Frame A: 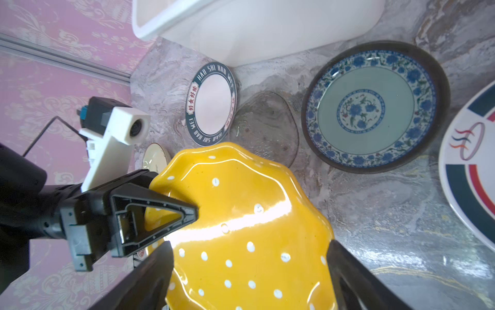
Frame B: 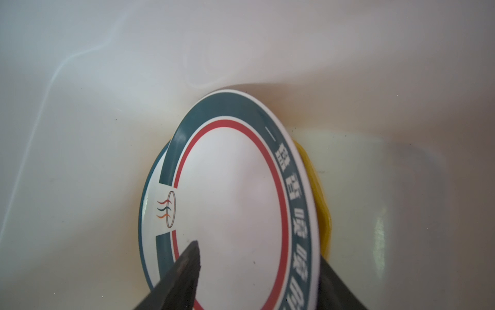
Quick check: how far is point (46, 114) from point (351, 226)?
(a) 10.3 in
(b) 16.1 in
(a) 10.3 in

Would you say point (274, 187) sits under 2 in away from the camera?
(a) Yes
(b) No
(b) No

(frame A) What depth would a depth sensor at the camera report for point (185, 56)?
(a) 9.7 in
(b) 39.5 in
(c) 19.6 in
(c) 19.6 in

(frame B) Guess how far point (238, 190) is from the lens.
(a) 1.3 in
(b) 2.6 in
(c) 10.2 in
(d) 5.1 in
(d) 5.1 in

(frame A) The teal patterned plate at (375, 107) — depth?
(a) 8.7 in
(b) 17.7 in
(a) 8.7 in

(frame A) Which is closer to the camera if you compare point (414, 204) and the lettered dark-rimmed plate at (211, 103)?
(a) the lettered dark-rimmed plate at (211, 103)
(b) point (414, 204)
(b) point (414, 204)

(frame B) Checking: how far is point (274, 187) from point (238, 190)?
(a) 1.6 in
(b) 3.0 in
(a) 1.6 in

